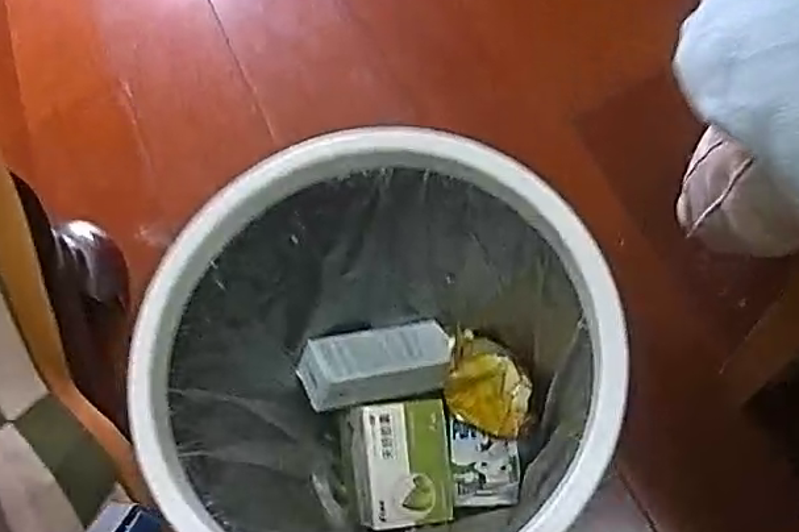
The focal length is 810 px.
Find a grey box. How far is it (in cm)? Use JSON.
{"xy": [373, 362], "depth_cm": 53.5}
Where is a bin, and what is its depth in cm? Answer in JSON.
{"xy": [183, 310], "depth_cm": 40.7}
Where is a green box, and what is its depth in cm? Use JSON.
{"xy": [398, 462], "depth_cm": 53.1}
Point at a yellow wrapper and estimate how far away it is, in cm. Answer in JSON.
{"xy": [490, 381], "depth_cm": 54.3}
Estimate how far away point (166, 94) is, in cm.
77.0
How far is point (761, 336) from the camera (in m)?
0.52
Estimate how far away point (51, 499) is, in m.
0.37
